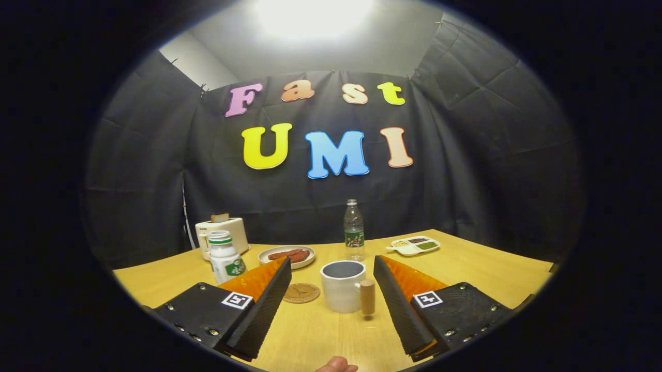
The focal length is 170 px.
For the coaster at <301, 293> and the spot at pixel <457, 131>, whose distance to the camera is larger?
The spot at pixel <457, 131>.
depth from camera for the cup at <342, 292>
8.7 inches.
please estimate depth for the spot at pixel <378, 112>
37.7 inches.
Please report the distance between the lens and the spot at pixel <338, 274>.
11.3 inches.
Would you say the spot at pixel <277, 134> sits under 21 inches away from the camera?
No.
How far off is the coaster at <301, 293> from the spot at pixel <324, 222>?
23.6 inches.
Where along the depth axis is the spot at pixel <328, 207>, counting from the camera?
35.4 inches.
